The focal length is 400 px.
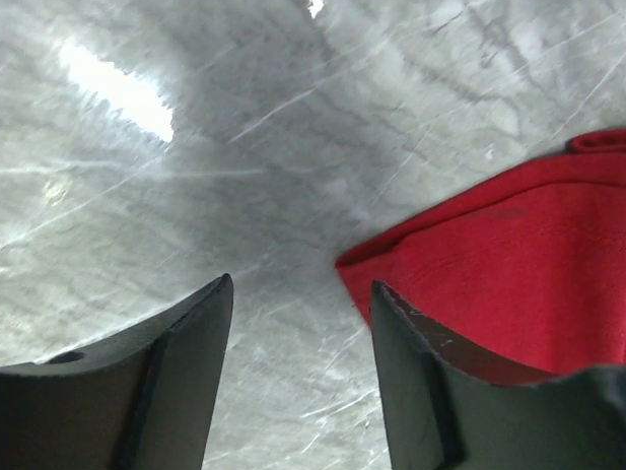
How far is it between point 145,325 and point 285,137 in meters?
0.073

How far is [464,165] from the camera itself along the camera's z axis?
0.481ft

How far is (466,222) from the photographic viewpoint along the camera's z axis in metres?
0.159

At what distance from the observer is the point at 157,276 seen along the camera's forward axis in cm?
15.6

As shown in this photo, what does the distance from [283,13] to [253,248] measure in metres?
0.081

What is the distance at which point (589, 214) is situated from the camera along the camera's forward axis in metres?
0.156

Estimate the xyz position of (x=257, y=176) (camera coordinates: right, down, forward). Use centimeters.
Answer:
(-1.9, -2.1, 13.9)

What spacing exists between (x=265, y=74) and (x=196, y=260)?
0.074m

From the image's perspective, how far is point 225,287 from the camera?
138 mm

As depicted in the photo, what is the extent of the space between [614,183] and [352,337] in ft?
0.405

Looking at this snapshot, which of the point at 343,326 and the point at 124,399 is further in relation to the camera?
the point at 343,326

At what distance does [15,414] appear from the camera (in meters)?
0.048

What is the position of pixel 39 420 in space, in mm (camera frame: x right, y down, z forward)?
(-36, 24, 51)

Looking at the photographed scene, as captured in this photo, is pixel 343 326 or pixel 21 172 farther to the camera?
pixel 343 326

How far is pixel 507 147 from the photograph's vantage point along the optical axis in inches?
5.70

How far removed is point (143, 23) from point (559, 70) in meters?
0.133

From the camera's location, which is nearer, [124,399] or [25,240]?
[124,399]

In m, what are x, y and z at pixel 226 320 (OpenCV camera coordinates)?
(-0.030, 0.030, 0.140)

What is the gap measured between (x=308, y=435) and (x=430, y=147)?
6.77 inches

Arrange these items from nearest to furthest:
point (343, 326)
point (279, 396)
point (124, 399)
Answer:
point (124, 399)
point (343, 326)
point (279, 396)

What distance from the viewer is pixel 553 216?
0.160 metres

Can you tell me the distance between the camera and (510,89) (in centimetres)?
13.4

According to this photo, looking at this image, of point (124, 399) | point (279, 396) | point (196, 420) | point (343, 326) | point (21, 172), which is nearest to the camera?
point (124, 399)
